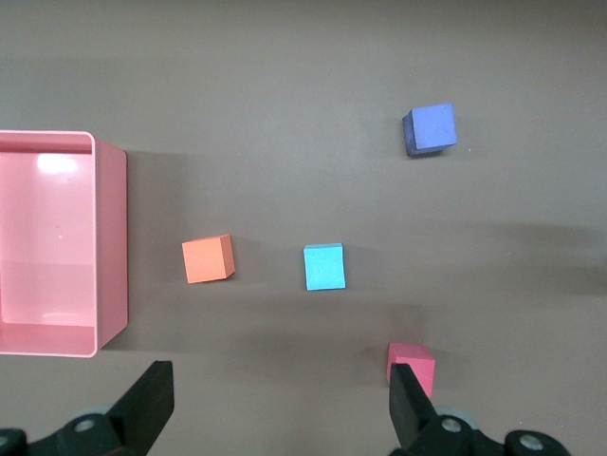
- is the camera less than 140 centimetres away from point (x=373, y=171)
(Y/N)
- Y.
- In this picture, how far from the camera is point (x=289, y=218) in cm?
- ~60.2 centimetres.
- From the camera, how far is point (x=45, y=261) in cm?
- ~62.1 centimetres.
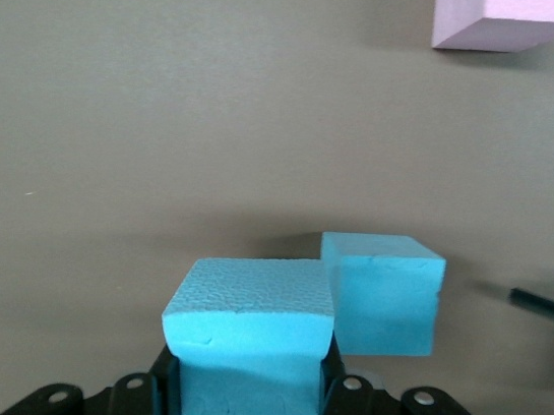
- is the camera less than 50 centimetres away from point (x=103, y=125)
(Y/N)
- Y.
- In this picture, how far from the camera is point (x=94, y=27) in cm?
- ~24.8 centimetres.
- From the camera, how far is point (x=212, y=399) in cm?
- ~13.2 centimetres.
